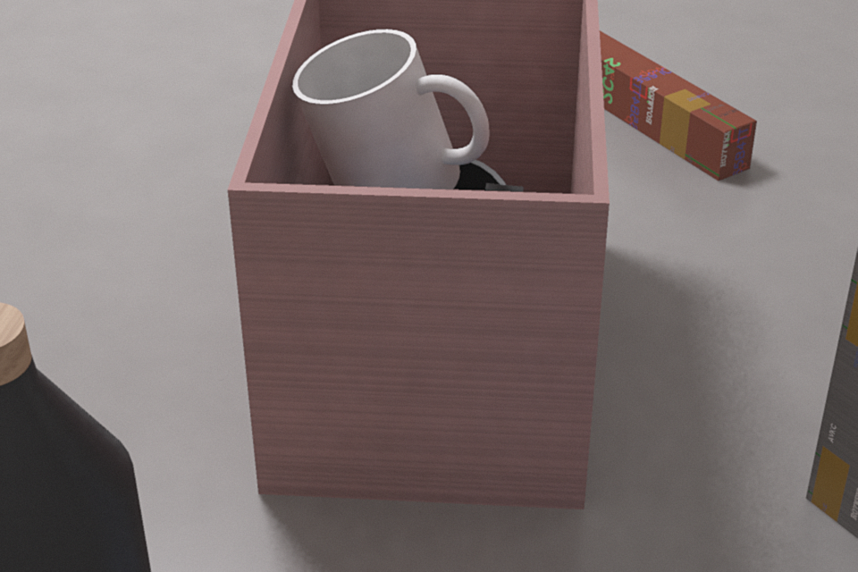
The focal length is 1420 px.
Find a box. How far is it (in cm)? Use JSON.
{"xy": [675, 112], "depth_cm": 119.0}
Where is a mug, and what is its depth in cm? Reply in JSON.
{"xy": [385, 116], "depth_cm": 84.9}
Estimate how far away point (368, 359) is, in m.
0.809
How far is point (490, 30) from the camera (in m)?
1.004
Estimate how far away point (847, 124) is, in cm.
125.0
